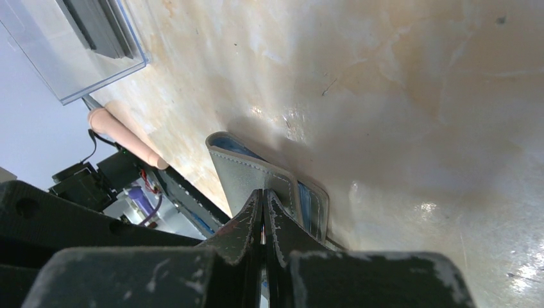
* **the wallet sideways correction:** Left 10 mm.
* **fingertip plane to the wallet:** 12 mm.
